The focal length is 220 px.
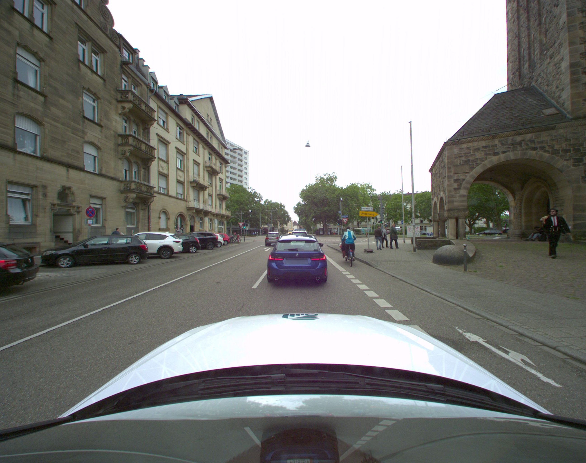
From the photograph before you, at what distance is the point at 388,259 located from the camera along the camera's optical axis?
10499 millimetres

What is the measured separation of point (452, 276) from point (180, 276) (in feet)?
29.8

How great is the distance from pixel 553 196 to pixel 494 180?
505 centimetres

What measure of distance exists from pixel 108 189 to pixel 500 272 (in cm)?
2322

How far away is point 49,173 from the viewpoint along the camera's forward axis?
12.6 meters

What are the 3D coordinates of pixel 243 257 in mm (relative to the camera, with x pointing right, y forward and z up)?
(-3300, 13497, -1683)

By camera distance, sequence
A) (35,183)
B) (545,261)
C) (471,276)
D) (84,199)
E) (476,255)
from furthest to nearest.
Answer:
(84,199), (35,183), (476,255), (545,261), (471,276)

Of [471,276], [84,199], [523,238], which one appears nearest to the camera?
[471,276]

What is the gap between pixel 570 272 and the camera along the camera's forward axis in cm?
632

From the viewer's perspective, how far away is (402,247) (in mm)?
16408

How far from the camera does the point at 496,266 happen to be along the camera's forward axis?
25.3 ft

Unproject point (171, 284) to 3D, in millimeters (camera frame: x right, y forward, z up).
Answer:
(-3882, 6787, -1644)

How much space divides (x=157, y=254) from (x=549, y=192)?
79.5 ft

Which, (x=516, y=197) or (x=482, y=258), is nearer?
(x=482, y=258)

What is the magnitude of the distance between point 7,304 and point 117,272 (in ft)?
14.1

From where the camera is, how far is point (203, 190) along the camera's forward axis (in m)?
32.4

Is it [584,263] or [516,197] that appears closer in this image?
[584,263]

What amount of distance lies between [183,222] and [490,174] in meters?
31.7

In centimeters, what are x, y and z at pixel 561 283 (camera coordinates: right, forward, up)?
(672, 558, -133)

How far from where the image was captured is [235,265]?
10.5 m

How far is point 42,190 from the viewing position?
40.3 feet

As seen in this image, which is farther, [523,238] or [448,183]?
[523,238]

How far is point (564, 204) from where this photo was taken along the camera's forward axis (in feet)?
39.3
